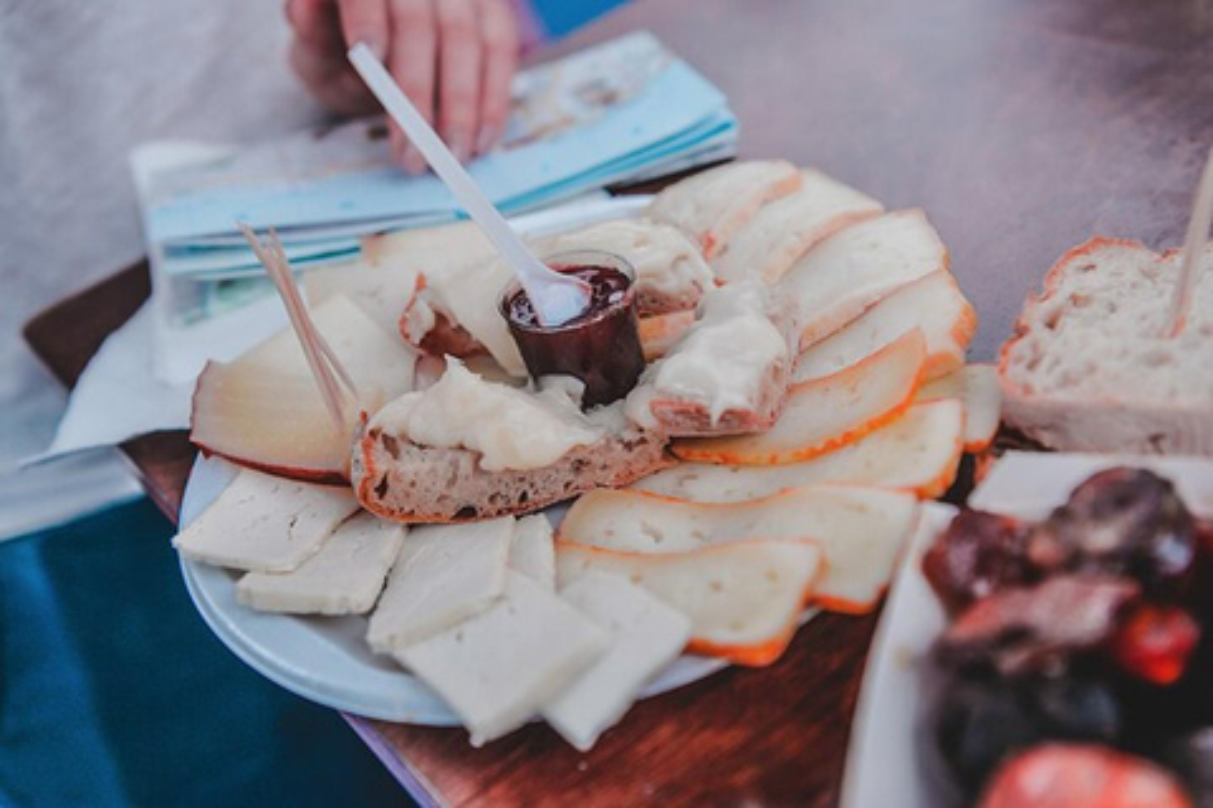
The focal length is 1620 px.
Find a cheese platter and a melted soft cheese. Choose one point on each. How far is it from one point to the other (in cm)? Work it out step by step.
Cheese platter: pixel (554, 450), depth ≈ 46.9 cm
Melted soft cheese: pixel (488, 420), depth ≈ 47.1 cm
Difference across the image ≈ 2.1 cm
Depth difference = 47.1 − 46.9 = 0.2 cm
Total distance = √(difference across the image² + depth difference²) = √(2.1² + 0.2²) = 2.1 cm
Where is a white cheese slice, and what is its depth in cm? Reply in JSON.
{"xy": [718, 589], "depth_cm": 41.8}
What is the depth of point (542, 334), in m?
0.491
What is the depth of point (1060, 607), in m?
0.348
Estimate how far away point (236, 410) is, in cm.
52.3
